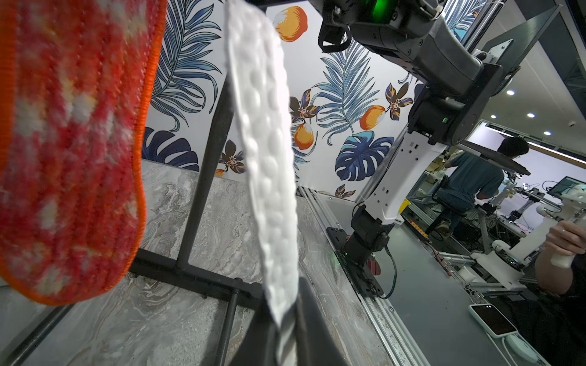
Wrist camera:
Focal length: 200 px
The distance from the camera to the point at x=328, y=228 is 626mm.
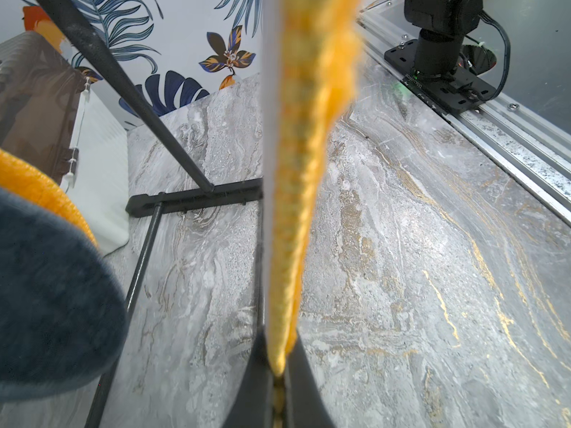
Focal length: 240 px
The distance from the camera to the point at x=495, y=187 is 299mm.
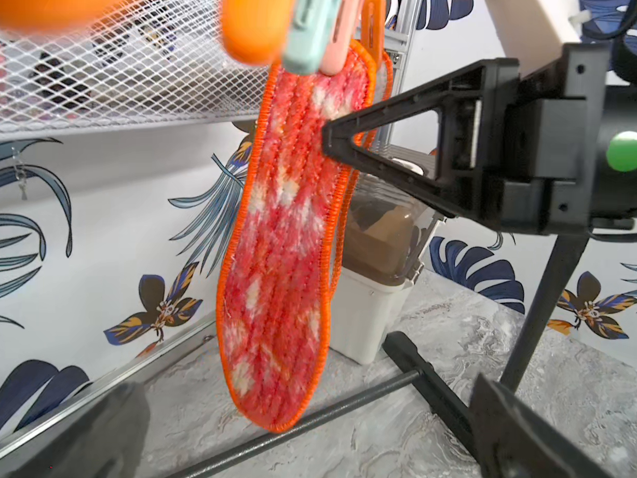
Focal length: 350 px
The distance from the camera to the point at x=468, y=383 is 497mm.
